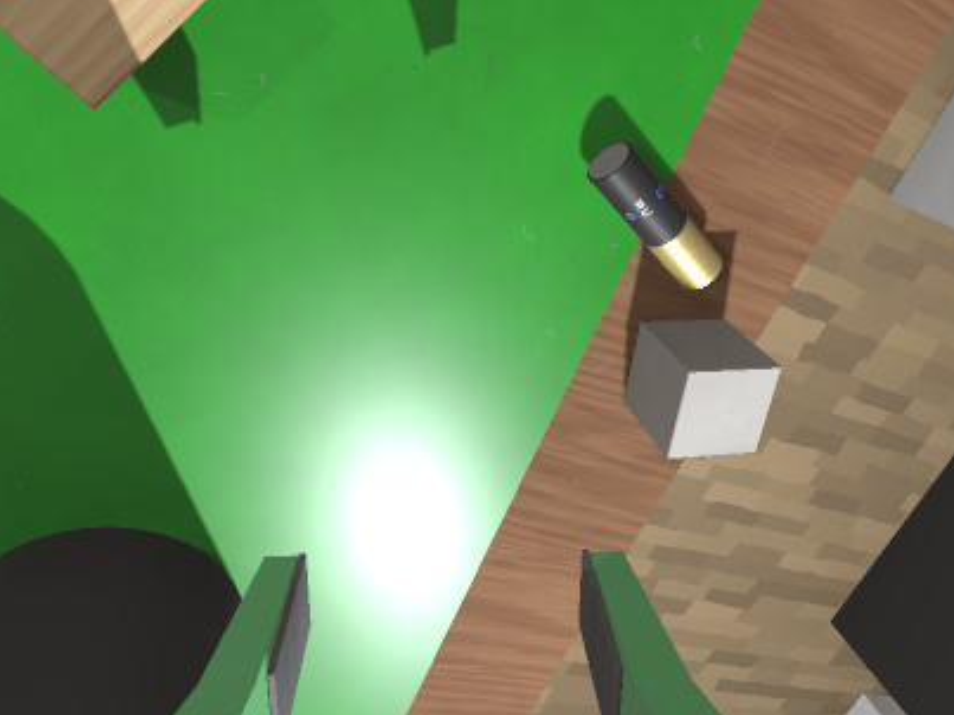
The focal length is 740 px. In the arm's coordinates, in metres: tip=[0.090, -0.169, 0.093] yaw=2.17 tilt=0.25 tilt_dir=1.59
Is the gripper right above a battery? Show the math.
Battery: at (654, 216)
Where the gripper would land: (383, 367)
Error right in the picture: about 0.075 m
Error up in the picture: about 0.047 m
Picture right, in the arm's axes = (cos(yaw), sin(yaw)) = (cos(2.17), sin(2.17)) = (-0.564, 0.826)
Picture up, in the arm's axes = (-sin(yaw), cos(yaw)) = (-0.826, -0.564)
Move = error right * picture right + error up * picture up = 0.075 * (-0.564, 0.826) + 0.047 * (-0.826, -0.564) = (-0.081, 0.035) m
New position = tip + move = (0.090, -0.169) + (-0.081, 0.035) = (0.009, -0.134) m
Length of the move = sqrt((-0.081)^2 + 0.035^2) = 0.088 m
Lined up (within 0.02 m)? 0.088 >= 0.02, so no
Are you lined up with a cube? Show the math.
Cube: at (699, 387)
Where the gripper would land: (383, 367)
Error right in the picture: about 0.087 m
Error up in the picture: about 0.000 m
Picture right, in the arm's axes = (cos(yaw), sin(yaw)) = (cos(2.17), sin(2.17)) = (-0.564, 0.826)
Picture up, in the arm's axes = (-sin(yaw), cos(yaw)) = (-0.826, -0.564)
Move = error right * picture right + error up * picture up = 0.087 * (-0.564, 0.826) + 0.000 * (-0.826, -0.564) = (-0.049, 0.072) m
New position = tip + move = (0.090, -0.169) + (-0.049, 0.072) = (0.041, -0.097) m
Length of the move = sqrt((-0.049)^2 + 0.072^2) = 0.087 m
Lined up (within 0.02 m)? 0.087 >= 0.02, so no
